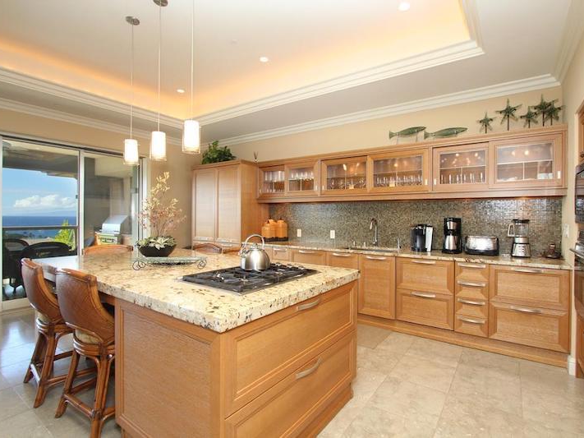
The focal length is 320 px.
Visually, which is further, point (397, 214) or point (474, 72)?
point (397, 214)

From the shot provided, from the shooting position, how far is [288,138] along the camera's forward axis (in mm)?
4975

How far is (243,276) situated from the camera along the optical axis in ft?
5.97

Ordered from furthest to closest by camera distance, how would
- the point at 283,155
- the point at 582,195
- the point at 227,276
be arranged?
the point at 283,155
the point at 582,195
the point at 227,276

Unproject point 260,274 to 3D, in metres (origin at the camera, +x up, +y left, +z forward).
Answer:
(-0.32, 0.18, 1.84)

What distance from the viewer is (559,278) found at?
8.35 feet

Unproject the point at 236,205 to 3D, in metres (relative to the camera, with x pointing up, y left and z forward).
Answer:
(0.19, 0.80, 4.69)

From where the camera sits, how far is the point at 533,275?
2642 mm

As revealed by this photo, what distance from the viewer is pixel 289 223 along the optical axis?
494 cm

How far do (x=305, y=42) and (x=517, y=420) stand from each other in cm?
354

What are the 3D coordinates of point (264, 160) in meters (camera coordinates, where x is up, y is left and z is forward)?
(0.97, 0.46, 5.27)

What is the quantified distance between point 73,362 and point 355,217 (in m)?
3.27

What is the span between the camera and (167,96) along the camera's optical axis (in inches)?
186

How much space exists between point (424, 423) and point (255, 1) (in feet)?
10.8

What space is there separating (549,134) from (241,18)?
2.96 meters

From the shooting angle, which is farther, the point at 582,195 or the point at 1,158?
the point at 1,158

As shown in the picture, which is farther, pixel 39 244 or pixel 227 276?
pixel 39 244

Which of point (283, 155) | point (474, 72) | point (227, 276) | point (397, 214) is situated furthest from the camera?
point (283, 155)

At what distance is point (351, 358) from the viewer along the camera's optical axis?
82.6 inches

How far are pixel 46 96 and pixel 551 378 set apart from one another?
5.69m

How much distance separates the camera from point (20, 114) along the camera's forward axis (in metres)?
4.08

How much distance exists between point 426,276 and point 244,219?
2628 mm

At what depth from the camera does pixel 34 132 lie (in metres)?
4.17
